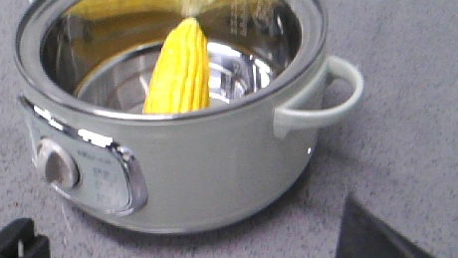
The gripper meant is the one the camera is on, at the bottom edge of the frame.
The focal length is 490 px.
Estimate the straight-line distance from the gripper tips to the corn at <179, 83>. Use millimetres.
273 millimetres
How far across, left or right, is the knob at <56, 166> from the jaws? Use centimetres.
Left 9.0 centimetres
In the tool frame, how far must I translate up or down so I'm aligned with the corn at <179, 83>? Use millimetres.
Down 40 millimetres
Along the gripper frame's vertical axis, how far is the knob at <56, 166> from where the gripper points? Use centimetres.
Down 8.0 centimetres
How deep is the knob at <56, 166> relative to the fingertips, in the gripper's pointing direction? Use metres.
0.205 metres
